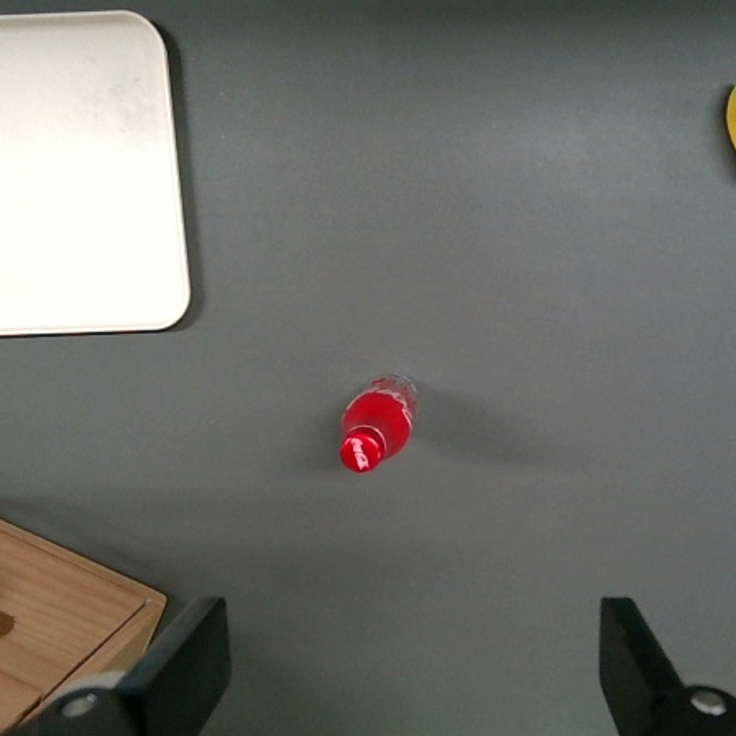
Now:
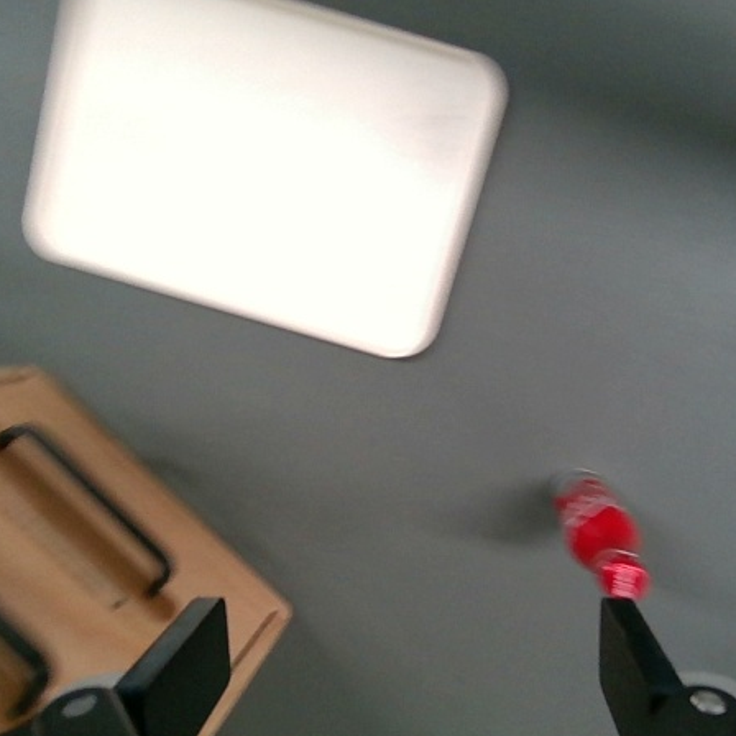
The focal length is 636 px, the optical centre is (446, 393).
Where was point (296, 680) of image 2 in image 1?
hidden
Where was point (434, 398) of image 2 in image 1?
[219, 353]
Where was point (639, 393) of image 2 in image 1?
[407, 282]
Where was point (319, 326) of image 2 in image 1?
[88, 321]
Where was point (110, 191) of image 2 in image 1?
out of view
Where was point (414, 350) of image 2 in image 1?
[184, 313]
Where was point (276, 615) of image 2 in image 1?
[149, 606]
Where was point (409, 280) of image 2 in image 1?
[154, 248]
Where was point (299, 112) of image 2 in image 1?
out of view
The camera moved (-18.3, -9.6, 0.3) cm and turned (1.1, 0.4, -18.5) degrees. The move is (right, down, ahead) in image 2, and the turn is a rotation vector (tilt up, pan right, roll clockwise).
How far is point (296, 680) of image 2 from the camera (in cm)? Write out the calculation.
Same point in image 1: hidden, so can't triangulate
Depth by eye ≈ 62.9 cm
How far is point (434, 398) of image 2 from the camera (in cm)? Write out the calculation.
Same point in image 1: (219, 353)
Lens distortion: small
Corrected for the turn = (219, 353) rotated by (-1.1, -0.4, 18.5) degrees = (237, 294)
Parallax in x = 237 − 434 = -197 px
Pixels from centre = 237 − 446 = -209 px
Depth = (focal length × move right − pixels from centre × move ahead) ÷ parallax = (636 × (-18.3) − (-209) × 0.3) ÷ (-197) = (-11638.8 − (-62.7)) ÷ (-197) = -11576.1 ÷ (-197) = 58.8 cm
